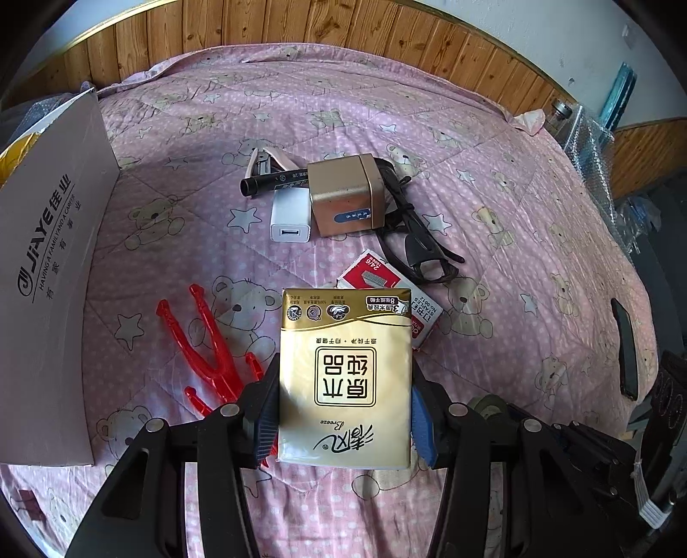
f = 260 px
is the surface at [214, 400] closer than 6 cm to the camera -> Nope
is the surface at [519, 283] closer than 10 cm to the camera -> Nope
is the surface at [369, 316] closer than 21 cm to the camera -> Yep
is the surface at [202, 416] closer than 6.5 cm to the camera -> Nope
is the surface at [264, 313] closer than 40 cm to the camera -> Yep
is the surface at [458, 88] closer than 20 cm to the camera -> Nope
